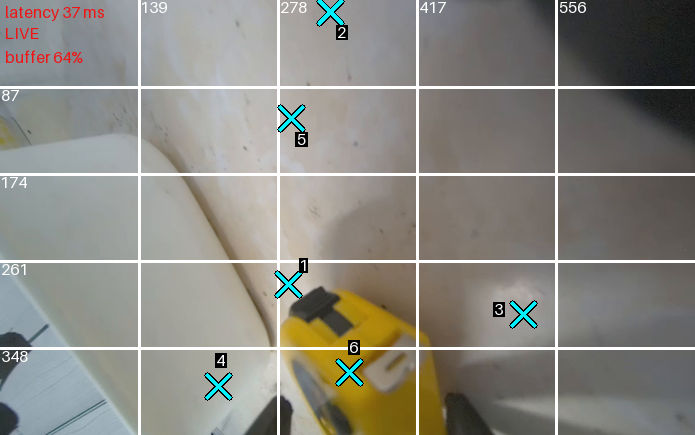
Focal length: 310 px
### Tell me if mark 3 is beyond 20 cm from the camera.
no

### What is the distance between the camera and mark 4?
14.4 cm

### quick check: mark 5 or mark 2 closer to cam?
mark 2

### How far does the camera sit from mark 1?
13.9 cm

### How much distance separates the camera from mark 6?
6.8 cm

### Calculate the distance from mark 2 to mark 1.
10.3 cm

